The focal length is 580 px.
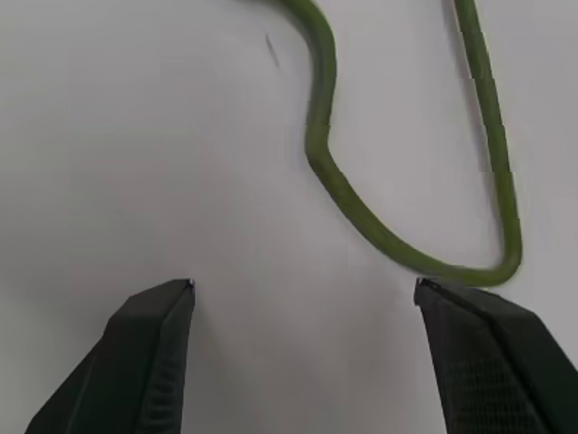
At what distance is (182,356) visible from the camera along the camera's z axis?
3.72 inches

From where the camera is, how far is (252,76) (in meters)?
0.123

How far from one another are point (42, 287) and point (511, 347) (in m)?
0.081

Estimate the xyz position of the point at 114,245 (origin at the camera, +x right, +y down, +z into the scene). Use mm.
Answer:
(-34, 6, 110)

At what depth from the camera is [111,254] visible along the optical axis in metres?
0.109

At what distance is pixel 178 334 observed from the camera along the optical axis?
0.090 metres

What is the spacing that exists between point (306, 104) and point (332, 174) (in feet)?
0.054

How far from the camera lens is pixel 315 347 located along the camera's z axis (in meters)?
0.124

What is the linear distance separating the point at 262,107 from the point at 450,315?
0.060m

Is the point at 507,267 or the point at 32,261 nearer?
the point at 32,261

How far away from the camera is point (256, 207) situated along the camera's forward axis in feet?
0.399

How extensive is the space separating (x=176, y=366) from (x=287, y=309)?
0.039m

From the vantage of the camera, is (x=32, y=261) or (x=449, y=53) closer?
(x=32, y=261)

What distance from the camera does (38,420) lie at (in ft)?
0.206

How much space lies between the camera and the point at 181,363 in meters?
0.092

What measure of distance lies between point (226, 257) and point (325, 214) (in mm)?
25

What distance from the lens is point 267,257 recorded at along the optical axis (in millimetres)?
122

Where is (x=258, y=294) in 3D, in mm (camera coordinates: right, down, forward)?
(-7, 16, 120)

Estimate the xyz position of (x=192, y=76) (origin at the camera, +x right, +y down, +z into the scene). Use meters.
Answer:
(-0.020, -0.029, 0.117)

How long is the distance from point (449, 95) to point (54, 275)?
10.3 centimetres
